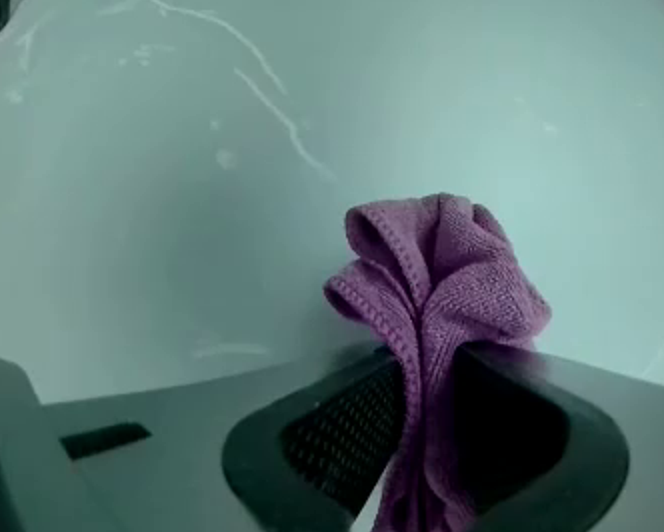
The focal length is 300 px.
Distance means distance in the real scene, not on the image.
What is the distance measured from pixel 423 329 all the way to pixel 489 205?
80 mm

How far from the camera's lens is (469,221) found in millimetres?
103

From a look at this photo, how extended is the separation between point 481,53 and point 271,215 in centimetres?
18.4

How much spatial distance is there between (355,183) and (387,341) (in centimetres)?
8.0

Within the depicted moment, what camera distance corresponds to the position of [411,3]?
0.595ft

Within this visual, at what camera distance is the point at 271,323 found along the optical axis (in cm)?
13.6

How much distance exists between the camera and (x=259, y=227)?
146 millimetres

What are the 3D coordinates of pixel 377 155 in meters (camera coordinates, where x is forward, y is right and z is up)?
(0.149, 0.022, 0.057)

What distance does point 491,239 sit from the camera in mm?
96

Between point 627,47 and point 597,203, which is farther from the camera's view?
point 627,47

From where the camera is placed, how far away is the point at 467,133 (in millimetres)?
147

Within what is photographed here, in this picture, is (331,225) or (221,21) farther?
(221,21)

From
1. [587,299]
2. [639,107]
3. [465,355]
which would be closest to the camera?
[465,355]

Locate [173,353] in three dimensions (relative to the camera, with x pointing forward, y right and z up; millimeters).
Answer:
(137, -70, -39)

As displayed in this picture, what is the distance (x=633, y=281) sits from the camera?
0.12m

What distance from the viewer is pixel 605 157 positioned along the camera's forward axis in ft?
0.44

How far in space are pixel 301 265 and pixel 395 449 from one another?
8.2 centimetres
